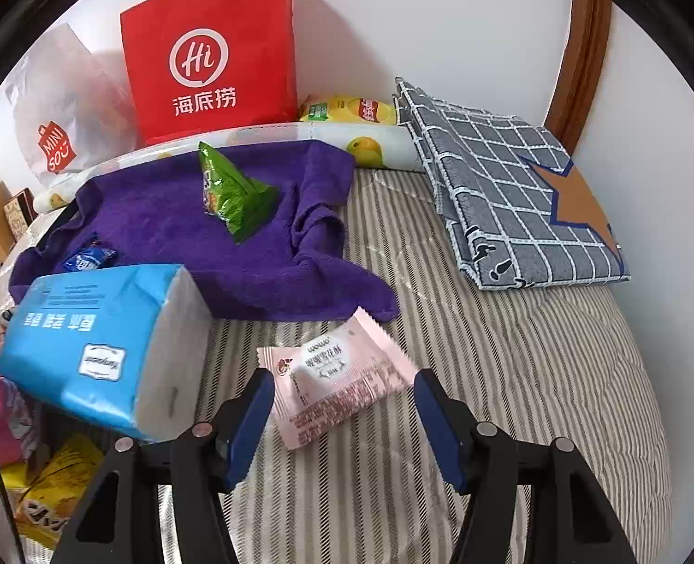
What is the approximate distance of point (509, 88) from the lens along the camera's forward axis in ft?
1.16

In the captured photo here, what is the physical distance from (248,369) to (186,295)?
0.182 feet

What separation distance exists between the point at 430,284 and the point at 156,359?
182 millimetres

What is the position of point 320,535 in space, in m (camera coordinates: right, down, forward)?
(-0.012, 0.118, 0.093)

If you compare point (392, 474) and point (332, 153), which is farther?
point (332, 153)

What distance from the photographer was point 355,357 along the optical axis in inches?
6.11

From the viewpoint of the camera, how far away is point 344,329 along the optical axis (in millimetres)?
167

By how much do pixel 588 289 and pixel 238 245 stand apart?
0.34 meters

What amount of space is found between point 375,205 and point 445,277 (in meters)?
0.11

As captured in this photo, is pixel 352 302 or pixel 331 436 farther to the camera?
pixel 352 302

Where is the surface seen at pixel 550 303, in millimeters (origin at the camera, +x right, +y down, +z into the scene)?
(179, 16, 203)

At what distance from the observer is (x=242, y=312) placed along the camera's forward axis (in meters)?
0.17

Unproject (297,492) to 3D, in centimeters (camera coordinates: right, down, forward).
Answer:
(-2.4, 10.1, 10.8)

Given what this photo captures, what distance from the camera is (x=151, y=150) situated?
0.27 m

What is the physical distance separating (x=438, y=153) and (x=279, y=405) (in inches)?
9.46

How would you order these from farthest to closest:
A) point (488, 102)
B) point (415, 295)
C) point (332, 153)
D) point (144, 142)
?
point (488, 102) → point (144, 142) → point (332, 153) → point (415, 295)

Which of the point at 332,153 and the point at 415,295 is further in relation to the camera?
the point at 332,153

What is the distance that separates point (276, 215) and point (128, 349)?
0.565ft

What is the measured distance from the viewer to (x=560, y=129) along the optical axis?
361mm

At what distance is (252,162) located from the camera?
0.949 feet

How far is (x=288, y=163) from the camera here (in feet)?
0.95

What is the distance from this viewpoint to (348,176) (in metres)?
0.27

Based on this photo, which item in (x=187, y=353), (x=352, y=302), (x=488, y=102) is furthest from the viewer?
(x=488, y=102)
